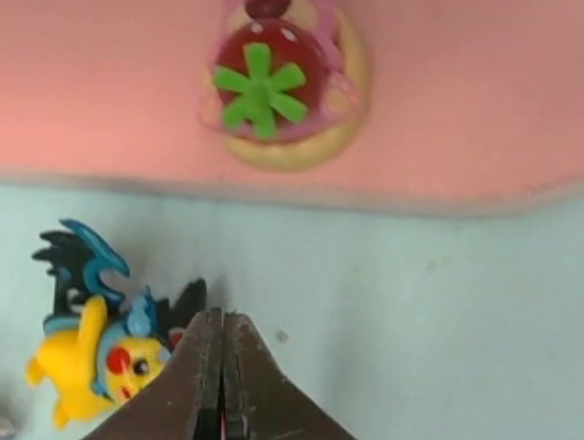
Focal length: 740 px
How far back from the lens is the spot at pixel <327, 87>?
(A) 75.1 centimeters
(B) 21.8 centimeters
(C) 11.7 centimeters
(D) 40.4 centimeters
(B)
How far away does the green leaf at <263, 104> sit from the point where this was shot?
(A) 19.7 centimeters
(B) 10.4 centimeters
(A)
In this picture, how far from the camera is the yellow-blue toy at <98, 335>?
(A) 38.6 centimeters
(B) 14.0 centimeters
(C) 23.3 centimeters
(C)
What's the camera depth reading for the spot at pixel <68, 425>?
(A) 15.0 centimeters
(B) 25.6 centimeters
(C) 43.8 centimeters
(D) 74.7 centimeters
(B)
